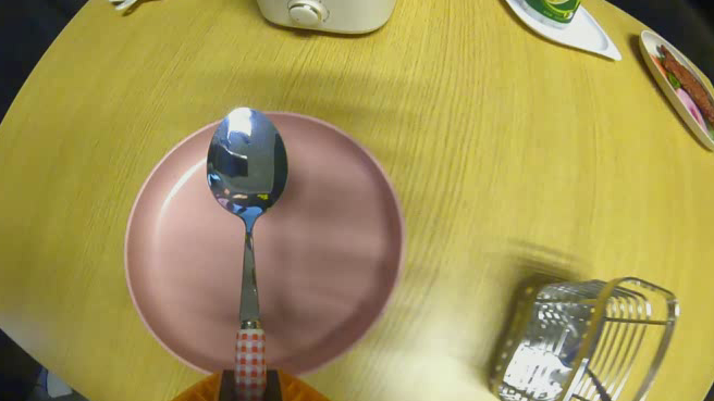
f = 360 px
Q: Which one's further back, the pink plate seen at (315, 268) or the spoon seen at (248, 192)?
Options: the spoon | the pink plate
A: the pink plate
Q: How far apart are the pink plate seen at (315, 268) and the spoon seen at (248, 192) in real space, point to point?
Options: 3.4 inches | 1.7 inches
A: 3.4 inches
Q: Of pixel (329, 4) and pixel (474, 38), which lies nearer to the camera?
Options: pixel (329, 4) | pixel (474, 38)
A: pixel (329, 4)
